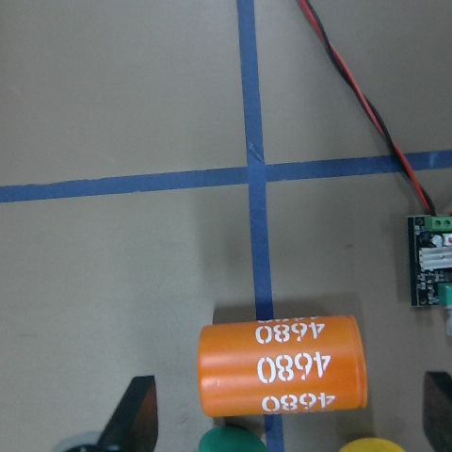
Prompt: If the camera pans left, will the small circuit board @ (441, 267) drift toward the middle of the frame?
(A) yes
(B) no
Response: (B) no

Prompt: Of the right or left border of the picture, which does the small circuit board @ (441, 267) sit nearer to?
(A) right
(B) left
Response: (A) right

